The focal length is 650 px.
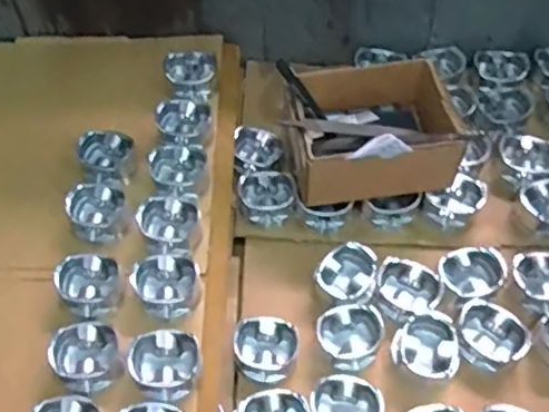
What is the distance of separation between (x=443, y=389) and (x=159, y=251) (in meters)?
0.369

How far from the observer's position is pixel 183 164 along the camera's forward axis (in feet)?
2.732

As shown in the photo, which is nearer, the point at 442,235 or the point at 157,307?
the point at 157,307

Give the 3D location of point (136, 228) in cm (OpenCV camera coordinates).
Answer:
(-17.3, 2.9, 80.5)

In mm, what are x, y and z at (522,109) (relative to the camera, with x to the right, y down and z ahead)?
(350, -137, 941)

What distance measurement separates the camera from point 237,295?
2.773ft

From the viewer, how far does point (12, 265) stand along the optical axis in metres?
0.826

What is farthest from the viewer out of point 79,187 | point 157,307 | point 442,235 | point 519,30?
point 519,30

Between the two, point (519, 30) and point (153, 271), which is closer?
point (153, 271)

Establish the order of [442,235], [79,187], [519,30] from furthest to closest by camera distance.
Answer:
[519,30]
[442,235]
[79,187]

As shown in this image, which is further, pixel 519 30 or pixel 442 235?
pixel 519 30

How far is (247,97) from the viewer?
1051 millimetres

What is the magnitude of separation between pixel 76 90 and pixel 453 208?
21.42 inches

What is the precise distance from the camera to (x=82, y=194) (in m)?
0.807

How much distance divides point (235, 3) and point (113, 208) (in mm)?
360

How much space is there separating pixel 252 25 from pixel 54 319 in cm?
51.9

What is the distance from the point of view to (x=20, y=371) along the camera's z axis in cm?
70.1

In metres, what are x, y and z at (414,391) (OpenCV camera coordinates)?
(0.163, 0.216, 0.778)

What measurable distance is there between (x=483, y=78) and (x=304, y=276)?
423 mm

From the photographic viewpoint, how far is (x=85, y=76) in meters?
0.920

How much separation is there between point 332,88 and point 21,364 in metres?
0.508

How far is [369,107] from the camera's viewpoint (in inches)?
35.51

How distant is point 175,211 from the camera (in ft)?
2.619
